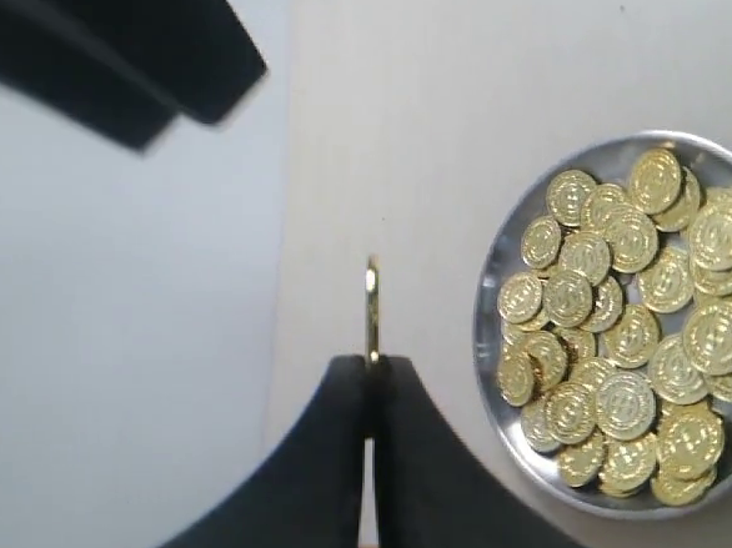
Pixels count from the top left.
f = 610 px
In this image, the spot at pixel x=189, y=361 is behind the spot at pixel x=445, y=270 by roughly 17.3cm.
In camera coordinates, the spot at pixel x=434, y=367 has a depth of 46.3cm.
The camera sees the spot at pixel x=385, y=278 at a depth of 54.4cm.
The spot at pixel x=720, y=546 appears at a camera distance of 27.5cm.
The spot at pixel x=216, y=420 is at a depth of 64.6cm.
The spot at pixel x=575, y=511 sits 33.9cm from the camera.
Taking depth into account, the spot at pixel x=445, y=270 and the spot at pixel x=720, y=546 are 25.0cm apart.
